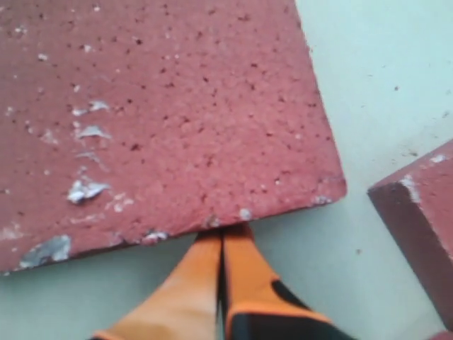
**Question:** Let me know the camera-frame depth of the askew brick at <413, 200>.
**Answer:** approximately 21 cm

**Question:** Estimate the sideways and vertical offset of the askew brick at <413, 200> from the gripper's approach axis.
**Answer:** 11 cm to the right; 3 cm down

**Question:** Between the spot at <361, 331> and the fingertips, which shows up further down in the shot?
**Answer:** the spot at <361, 331>

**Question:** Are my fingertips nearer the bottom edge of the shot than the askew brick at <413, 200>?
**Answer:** yes

